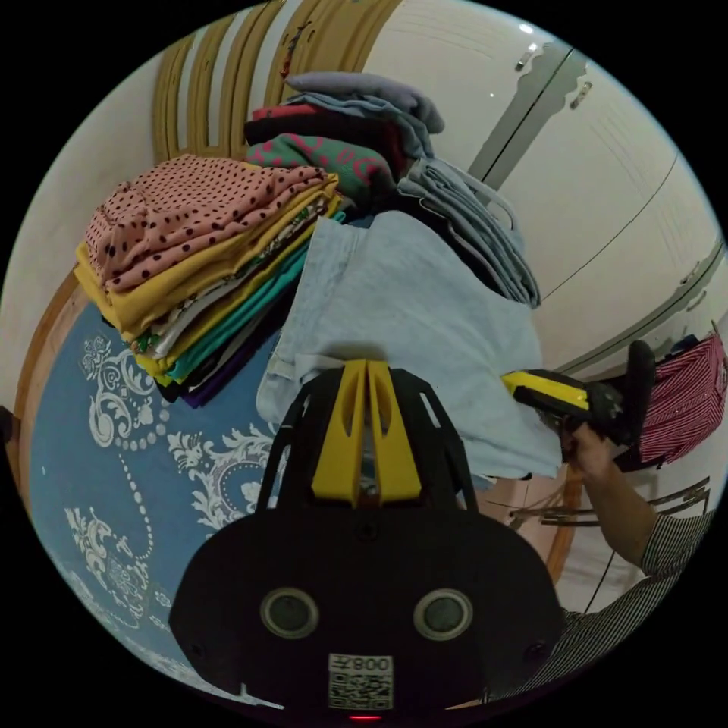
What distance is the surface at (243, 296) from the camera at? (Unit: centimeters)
24.0 centimeters
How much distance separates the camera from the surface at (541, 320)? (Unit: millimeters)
1045 millimeters
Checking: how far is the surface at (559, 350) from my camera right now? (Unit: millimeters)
1139 millimeters
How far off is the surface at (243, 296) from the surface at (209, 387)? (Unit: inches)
6.4 inches
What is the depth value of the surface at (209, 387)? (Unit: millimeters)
287 millimeters
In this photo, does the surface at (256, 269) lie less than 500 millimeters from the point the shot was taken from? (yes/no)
yes
